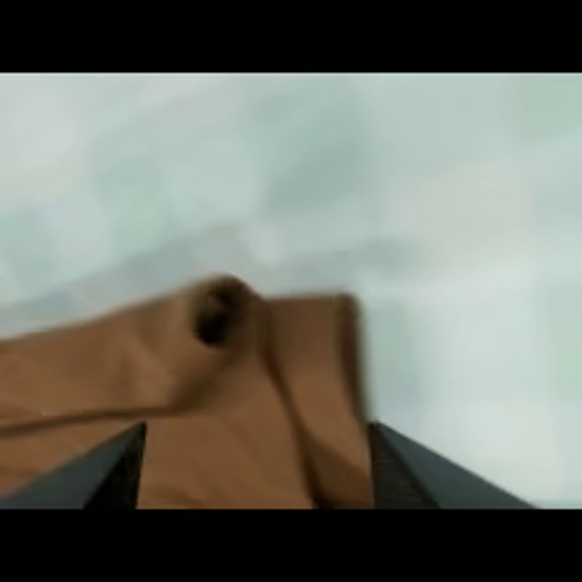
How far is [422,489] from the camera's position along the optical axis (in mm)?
151

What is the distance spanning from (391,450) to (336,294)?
2.52 inches

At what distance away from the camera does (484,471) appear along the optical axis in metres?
0.22

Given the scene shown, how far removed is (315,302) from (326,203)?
0.04 meters

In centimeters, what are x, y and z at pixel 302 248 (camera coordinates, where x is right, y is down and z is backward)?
(1.8, -2.7, -21.5)

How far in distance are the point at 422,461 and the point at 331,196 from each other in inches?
3.63

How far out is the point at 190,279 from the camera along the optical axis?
0.25 m

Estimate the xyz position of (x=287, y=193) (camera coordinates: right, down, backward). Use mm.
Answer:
(12, -46, -210)

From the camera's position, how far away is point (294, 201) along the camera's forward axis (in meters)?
0.21

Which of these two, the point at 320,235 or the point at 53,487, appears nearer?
the point at 53,487

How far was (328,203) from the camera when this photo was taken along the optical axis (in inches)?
8.01

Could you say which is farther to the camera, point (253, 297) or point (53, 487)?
point (253, 297)

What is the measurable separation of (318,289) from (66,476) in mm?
112

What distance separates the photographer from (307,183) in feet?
0.67

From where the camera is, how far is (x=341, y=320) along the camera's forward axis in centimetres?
21.9

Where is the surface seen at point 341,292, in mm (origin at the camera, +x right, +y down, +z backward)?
(32, -11, -214)

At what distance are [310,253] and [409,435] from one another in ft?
0.26

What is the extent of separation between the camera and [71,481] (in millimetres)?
145

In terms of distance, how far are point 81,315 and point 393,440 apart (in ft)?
0.57

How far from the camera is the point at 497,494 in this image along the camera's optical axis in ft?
0.46
